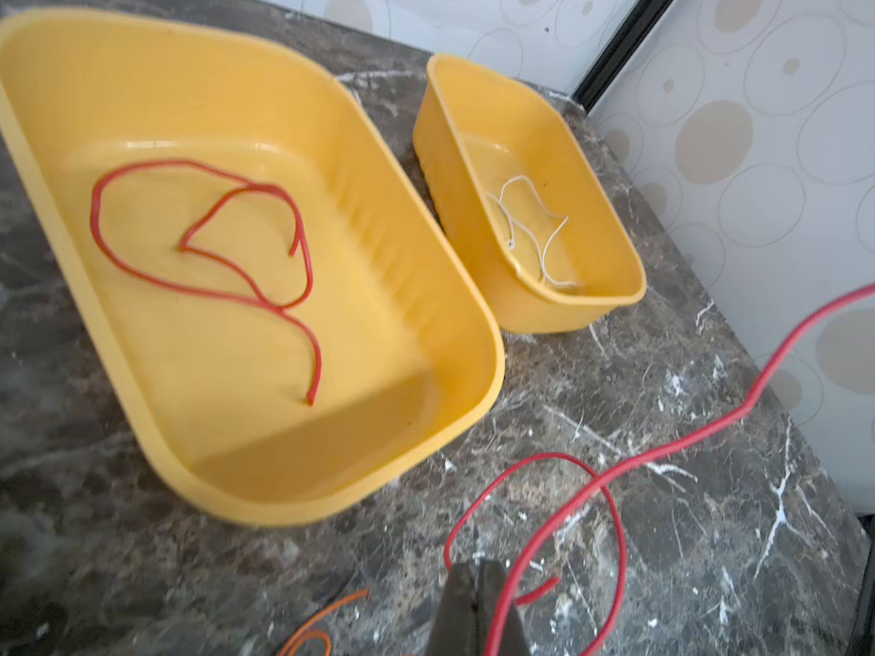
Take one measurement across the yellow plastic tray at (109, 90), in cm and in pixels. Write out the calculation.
Physical span: about 16.9 cm
Opposite edges: (78, 307), (397, 162)
Apparent span = sqrt((397 - 78)^2 + (307 - 162)^2) = 350 px
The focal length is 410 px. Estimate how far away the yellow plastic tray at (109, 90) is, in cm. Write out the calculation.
Distance from the camera = focal length * physical span / apparent span = 410 * 16.9 / 350 = 19.8 cm
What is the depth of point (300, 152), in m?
0.286
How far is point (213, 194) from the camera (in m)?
0.247
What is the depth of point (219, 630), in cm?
16.5
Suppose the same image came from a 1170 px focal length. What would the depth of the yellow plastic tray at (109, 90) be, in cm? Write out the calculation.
Distance from the camera = focal length * physical span / apparent span = 1170 * 16.9 / 350 = 56.5 cm
